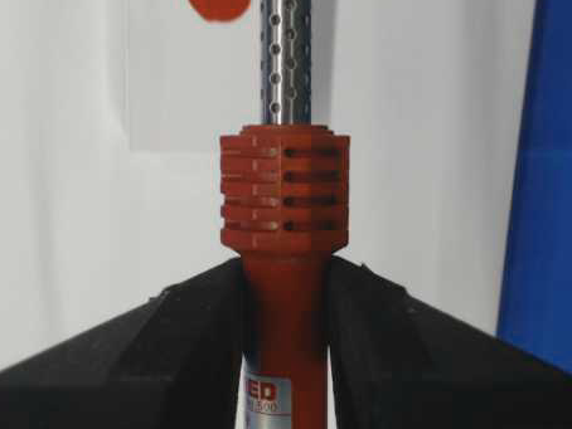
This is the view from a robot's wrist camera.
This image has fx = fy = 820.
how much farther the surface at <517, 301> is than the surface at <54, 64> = 5.8 cm
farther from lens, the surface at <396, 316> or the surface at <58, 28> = the surface at <58, 28>
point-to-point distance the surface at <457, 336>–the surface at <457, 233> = 20.7 cm
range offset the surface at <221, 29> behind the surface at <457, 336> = 16.7 cm
